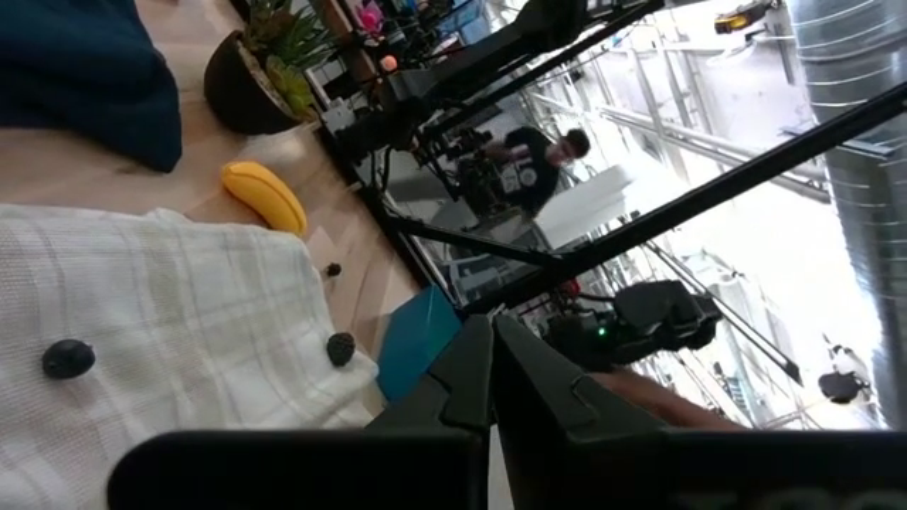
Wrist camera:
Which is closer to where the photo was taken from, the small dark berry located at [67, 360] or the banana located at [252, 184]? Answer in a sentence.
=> Measured from the camera, the closer of the small dark berry located at [67, 360] and the banana located at [252, 184] is the small dark berry.
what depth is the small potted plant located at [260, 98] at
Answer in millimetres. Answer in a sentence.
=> Looking through the camera, the small potted plant located at [260, 98] is about 437 mm away.
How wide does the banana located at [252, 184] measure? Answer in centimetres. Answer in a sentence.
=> The physical width of the banana located at [252, 184] comes out to 3.6 cm.
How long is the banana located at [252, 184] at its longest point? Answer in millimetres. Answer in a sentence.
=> In the real world, the longest dimension of the banana located at [252, 184] is about 86 mm.
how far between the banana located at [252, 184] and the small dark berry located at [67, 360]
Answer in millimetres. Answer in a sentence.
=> The small dark berry located at [67, 360] lies at a distance from the banana located at [252, 184] of about 256 mm.
